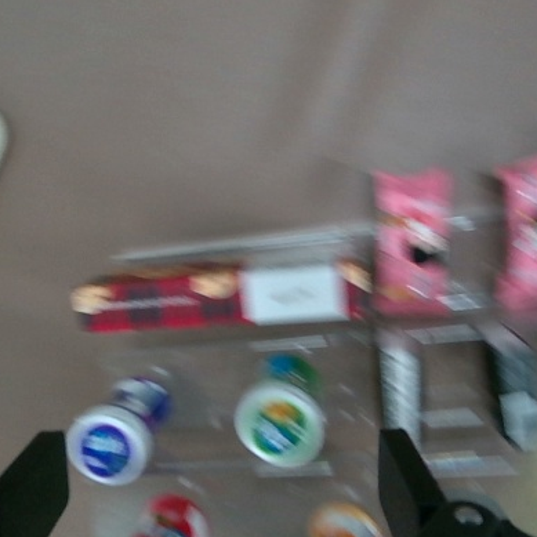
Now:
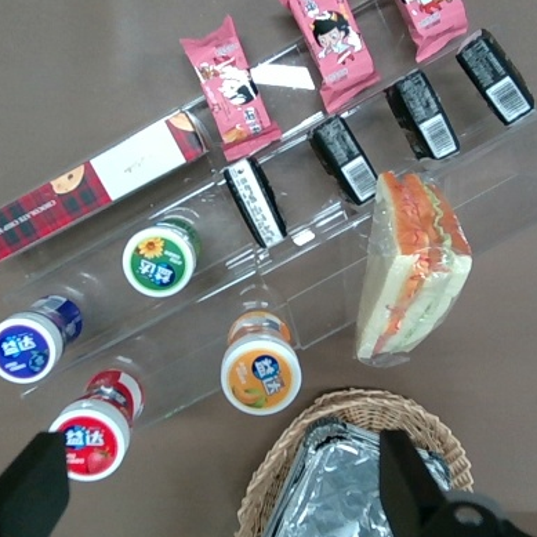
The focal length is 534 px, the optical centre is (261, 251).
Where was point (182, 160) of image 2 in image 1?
[342, 316]
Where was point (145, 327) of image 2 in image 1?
[219, 421]
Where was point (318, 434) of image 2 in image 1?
out of view
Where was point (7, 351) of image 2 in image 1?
[92, 444]
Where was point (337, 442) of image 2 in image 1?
out of view
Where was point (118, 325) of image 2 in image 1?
[193, 408]
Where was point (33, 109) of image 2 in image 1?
[197, 169]
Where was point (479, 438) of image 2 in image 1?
out of view
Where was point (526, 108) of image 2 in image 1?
out of view
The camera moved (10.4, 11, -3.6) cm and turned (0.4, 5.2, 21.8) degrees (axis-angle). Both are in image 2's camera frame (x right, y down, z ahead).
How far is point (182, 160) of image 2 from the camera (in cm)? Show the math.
Match in image 1: (342, 316)
Lens distortion: small
Without the rotation = (342, 316) rotated by (-0.4, -5.2, -21.8) degrees = (313, 294)
Shift in y = 294 - 160 = 134 px
Pixels from centre = 294 - 251 = 43 px
Depth = (focal length · move down - pixels from centre · move ahead) / shift = (534 · 11 - 43 · (-3.6)) / 134 = (5874 - (-154.8)) / 134 = 6028.8 / 134 = 45.0 cm
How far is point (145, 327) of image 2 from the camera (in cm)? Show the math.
Match in image 1: (219, 421)
Lens distortion: small
Without the rotation = (219, 421) rotated by (-0.4, -5.2, -21.8) degrees = (239, 439)
Shift in y = 439 - 327 = 112 px
Pixels from centre = 439 - 251 = 188 px
Depth = (focal length · move down - pixels from centre · move ahead) / shift = (534 · 11 - 188 · (-3.6)) / 112 = (5874 - (-676.8)) / 112 = 6550.8 / 112 = 58.5 cm
